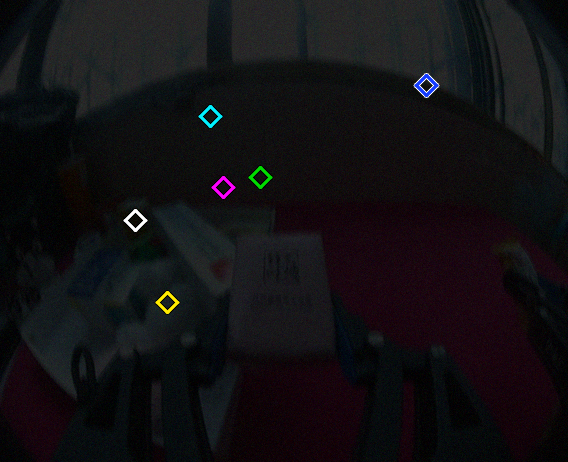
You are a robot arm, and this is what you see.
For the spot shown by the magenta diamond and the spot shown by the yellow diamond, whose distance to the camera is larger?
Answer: The spot shown by the magenta diamond
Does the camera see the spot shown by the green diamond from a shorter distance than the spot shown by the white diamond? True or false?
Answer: False
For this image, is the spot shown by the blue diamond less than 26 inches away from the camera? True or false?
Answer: True
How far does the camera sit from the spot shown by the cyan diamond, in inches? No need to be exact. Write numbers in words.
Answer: Fourteen inches
